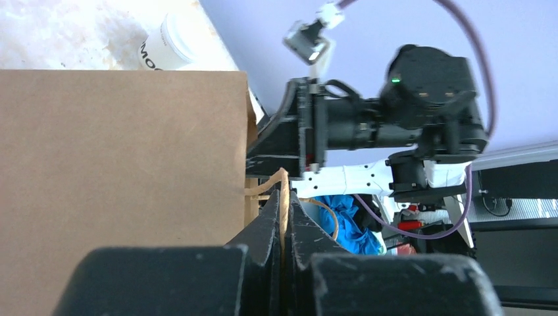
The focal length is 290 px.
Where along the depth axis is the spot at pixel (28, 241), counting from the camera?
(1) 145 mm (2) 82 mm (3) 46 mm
1
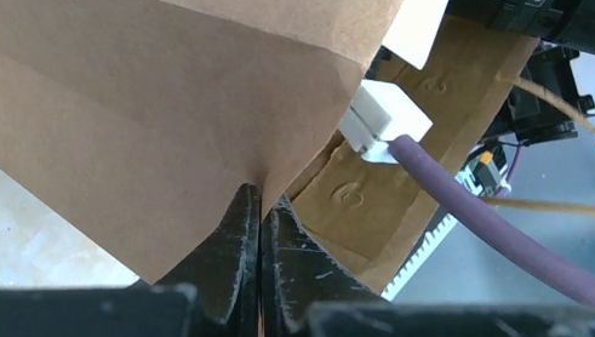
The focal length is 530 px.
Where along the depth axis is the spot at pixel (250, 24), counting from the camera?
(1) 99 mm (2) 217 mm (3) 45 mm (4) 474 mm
1
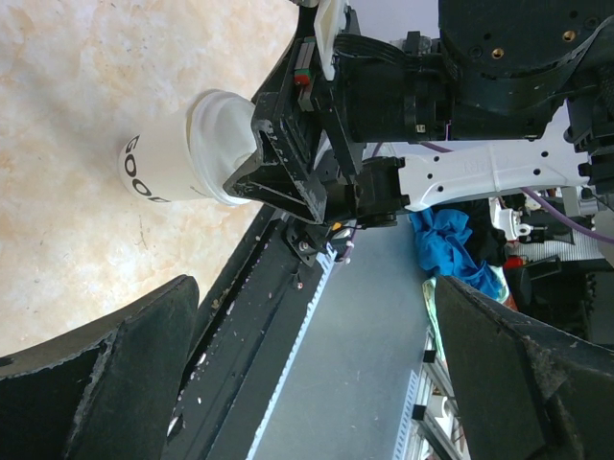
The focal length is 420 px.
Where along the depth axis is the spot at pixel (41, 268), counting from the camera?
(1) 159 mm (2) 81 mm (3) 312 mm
3
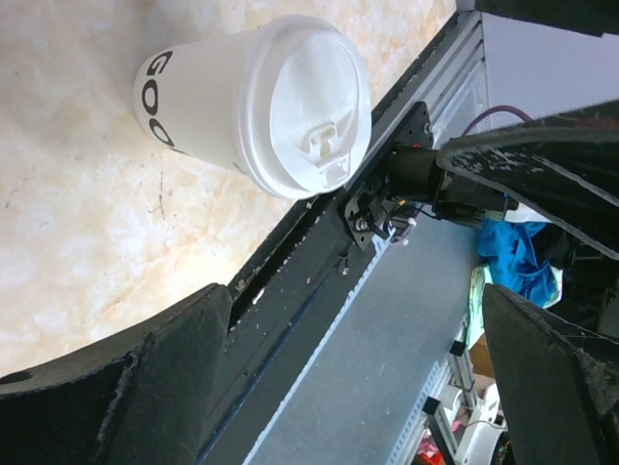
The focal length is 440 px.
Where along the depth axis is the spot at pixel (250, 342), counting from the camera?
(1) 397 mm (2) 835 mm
1
